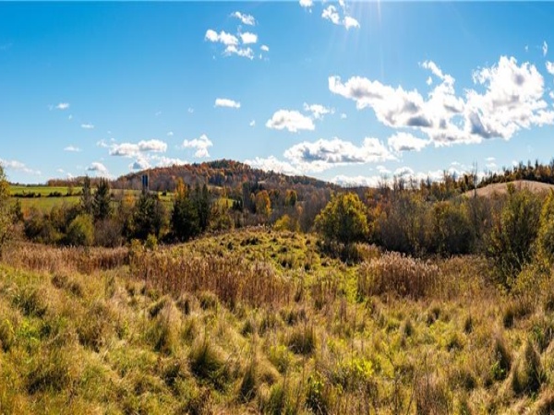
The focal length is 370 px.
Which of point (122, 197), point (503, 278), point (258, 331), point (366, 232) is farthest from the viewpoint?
point (122, 197)

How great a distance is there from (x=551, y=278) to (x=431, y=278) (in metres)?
3.75

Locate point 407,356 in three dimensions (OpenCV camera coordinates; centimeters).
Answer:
(186, 212, 517)

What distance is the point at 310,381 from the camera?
4.32 metres

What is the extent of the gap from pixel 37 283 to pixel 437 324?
6.95 meters

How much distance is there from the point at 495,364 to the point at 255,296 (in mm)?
4683

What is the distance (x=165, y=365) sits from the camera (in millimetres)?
4321

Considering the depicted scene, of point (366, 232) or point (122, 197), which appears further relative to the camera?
point (122, 197)

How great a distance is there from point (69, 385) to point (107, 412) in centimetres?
47

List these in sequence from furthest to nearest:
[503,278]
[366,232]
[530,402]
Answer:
[366,232]
[503,278]
[530,402]

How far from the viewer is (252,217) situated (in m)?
78.3

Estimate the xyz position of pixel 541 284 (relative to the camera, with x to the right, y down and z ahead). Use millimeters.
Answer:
(5204, 1520, 7058)

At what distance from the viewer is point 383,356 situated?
528 cm

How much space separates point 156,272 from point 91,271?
2.25 m

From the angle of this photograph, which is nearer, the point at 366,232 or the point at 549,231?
the point at 549,231

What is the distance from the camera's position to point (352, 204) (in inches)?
1302

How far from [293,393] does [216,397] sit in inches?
32.9

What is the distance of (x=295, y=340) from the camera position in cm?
559

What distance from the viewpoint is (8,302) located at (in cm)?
485

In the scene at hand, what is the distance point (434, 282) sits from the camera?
1047 cm

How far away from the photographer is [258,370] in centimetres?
448

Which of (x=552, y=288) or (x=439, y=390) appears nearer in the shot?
(x=439, y=390)

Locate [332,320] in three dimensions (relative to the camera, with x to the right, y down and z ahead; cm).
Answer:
(105, 211, 685)
